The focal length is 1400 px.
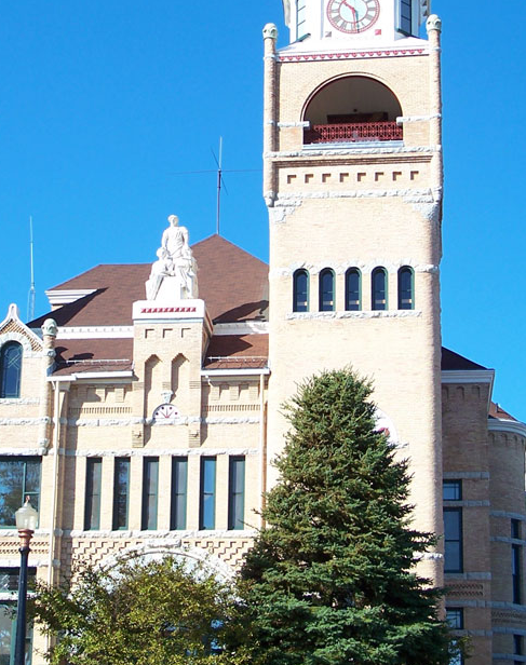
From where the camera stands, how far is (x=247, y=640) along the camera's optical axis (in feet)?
101

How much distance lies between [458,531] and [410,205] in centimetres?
1051

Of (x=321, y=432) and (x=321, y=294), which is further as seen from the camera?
(x=321, y=294)

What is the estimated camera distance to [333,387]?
33.8 metres

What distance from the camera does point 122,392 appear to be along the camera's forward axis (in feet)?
146

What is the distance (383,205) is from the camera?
1696 inches

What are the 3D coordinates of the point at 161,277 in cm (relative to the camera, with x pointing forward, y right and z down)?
(4520, -328, -176)

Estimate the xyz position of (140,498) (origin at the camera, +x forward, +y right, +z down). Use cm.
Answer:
(4322, -375, 509)

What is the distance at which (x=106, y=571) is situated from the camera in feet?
113

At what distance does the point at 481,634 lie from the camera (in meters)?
43.6

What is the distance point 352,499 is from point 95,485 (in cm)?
1367

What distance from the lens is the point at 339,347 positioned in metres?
42.0

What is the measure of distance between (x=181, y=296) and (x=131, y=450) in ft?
17.0

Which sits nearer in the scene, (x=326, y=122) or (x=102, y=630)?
(x=102, y=630)

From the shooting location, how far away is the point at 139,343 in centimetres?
4456

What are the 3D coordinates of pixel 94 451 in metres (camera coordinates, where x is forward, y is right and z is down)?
(43.93, -5.27, 3.73)

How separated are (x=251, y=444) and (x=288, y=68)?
12006 millimetres

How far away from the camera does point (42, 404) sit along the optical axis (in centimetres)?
4418

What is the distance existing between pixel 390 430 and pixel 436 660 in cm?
979

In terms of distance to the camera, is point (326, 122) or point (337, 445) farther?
point (326, 122)

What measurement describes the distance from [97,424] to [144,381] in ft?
6.54
